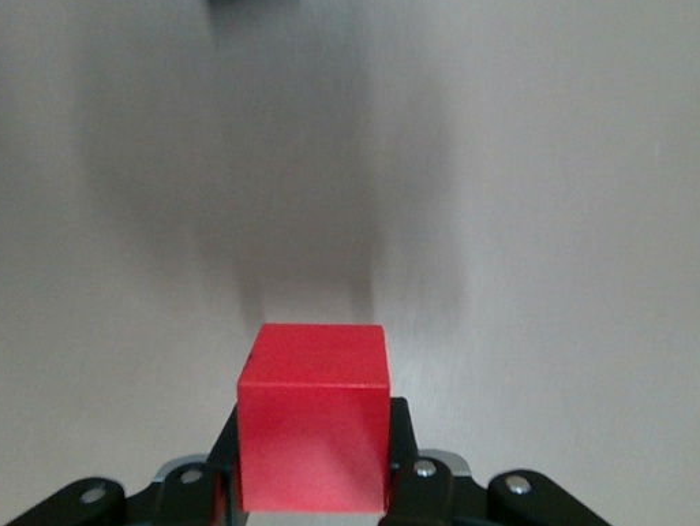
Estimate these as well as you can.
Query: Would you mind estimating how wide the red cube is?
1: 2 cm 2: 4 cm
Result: 2
